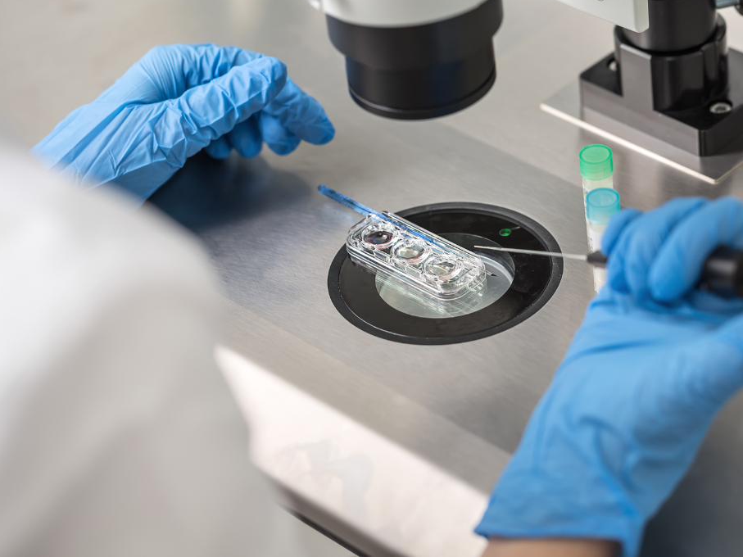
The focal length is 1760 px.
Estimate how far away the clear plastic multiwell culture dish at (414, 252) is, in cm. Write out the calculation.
Edges: (351, 227), (480, 288)
Real span ≈ 5.4 cm
Span in the image = √((480 - 351)² + (288 - 227)²) = 143 px
Distance = focal length × real span / span in the image = 1760 × 5.4 / 143 = 66.5 cm
